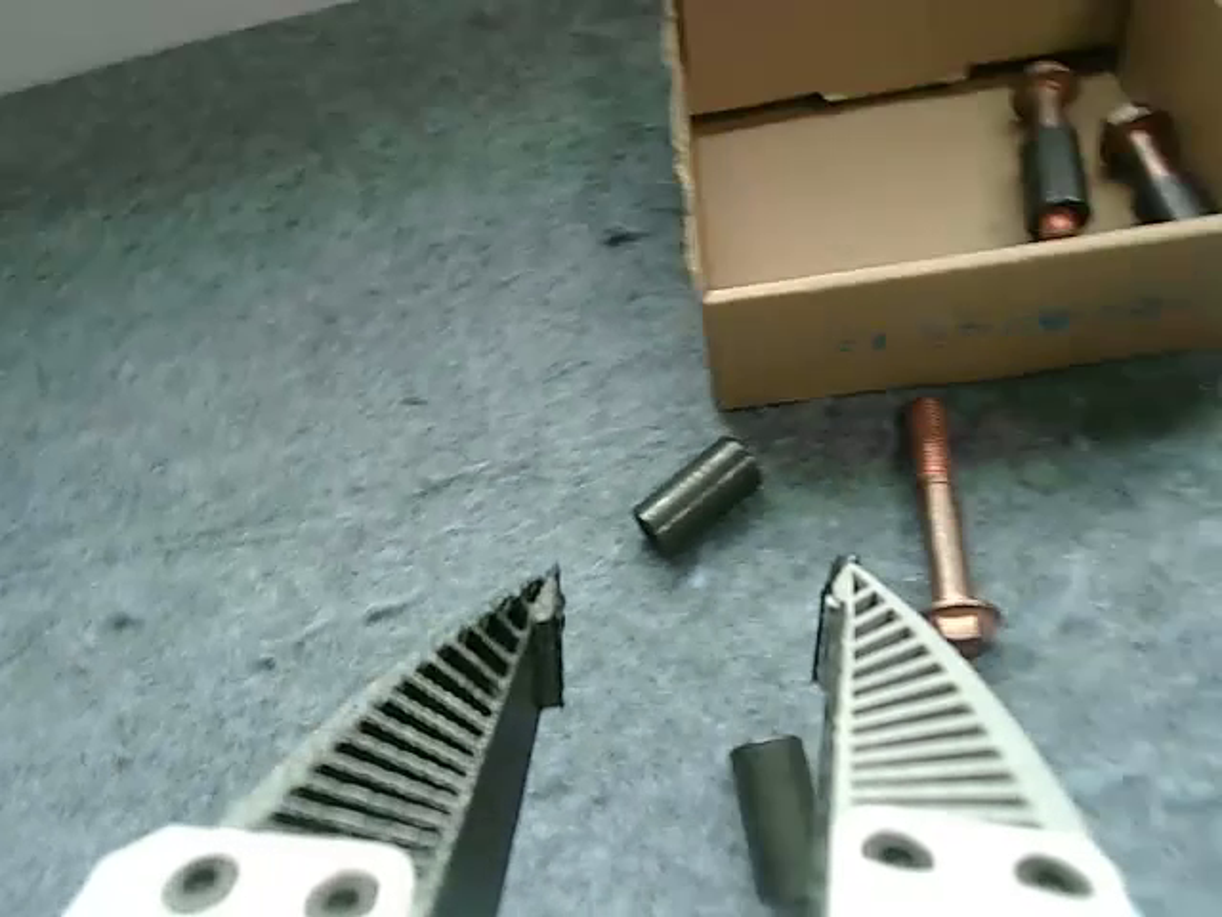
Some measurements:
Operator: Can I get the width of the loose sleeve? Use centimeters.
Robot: It measures about 1.7 centimeters.
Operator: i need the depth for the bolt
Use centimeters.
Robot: Roughly 22.2 centimeters.
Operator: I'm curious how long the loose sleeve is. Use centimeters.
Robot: Best guess, 3.7 centimeters.
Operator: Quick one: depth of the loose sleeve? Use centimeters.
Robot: About 23.4 centimeters.
